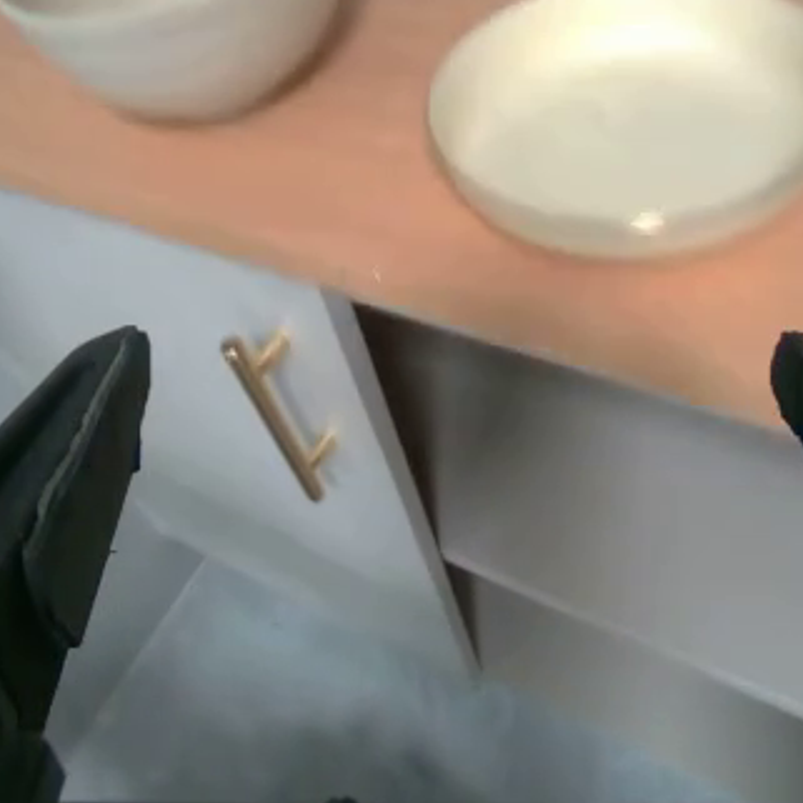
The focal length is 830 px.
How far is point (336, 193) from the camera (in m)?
0.285
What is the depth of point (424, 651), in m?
0.813
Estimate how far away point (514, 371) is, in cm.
66.6
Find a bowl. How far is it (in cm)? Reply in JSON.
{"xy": [173, 11], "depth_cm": 26.3}
